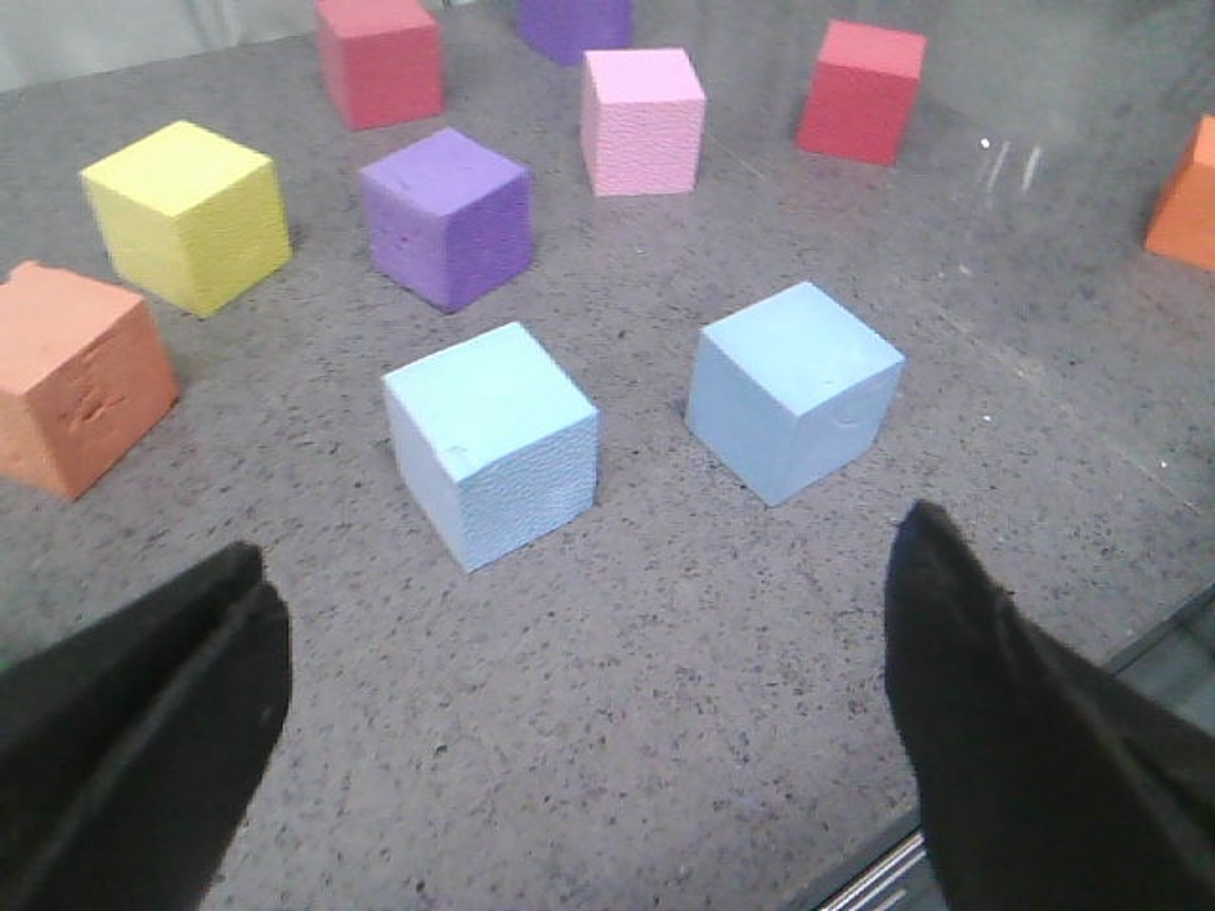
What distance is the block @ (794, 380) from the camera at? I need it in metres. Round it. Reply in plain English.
In camera coordinates, the block @ (794, 380) has a depth of 0.36m.

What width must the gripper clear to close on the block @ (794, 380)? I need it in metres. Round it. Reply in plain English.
The real-world width of the block @ (794, 380) is close to 0.08m.

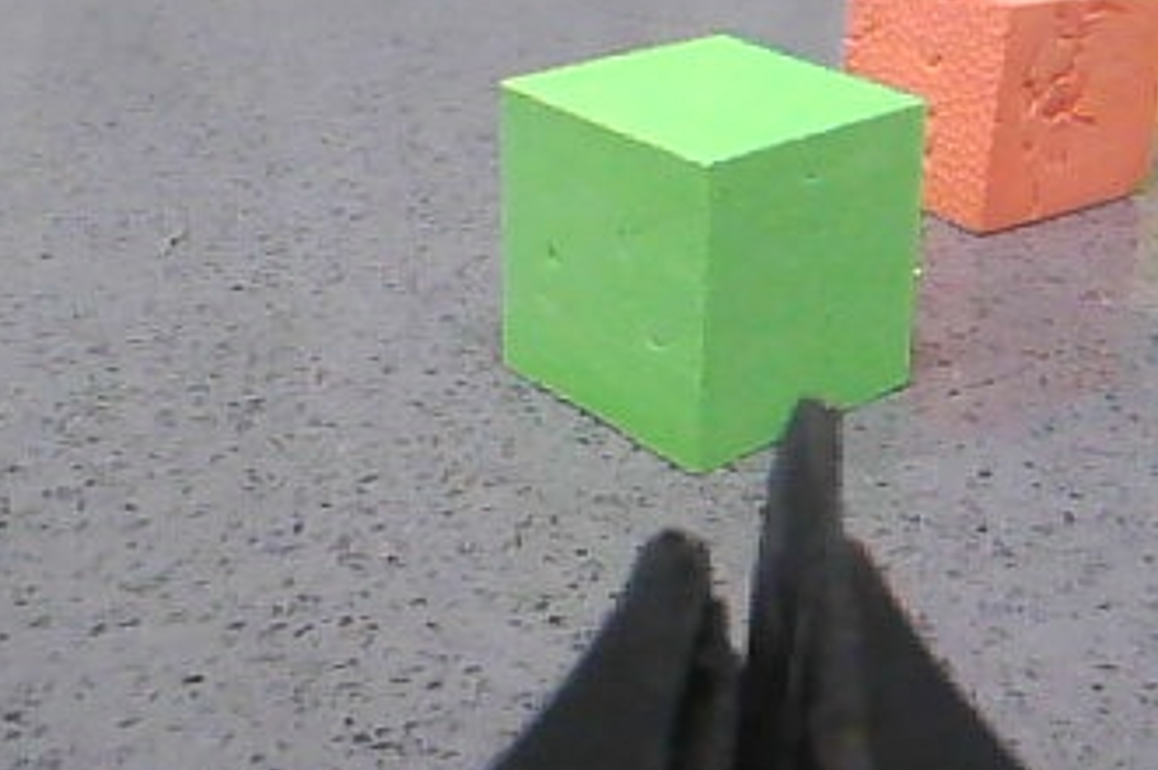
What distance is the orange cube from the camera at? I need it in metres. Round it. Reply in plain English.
In camera coordinates, the orange cube has a depth of 0.42m.

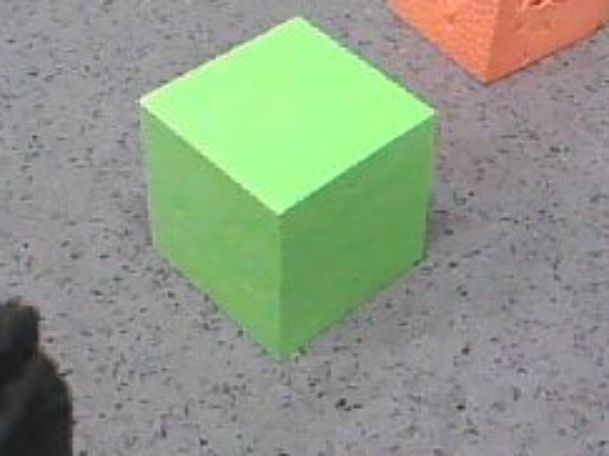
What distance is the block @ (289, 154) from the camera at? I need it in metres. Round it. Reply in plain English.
In camera coordinates, the block @ (289, 154) has a depth of 0.33m.

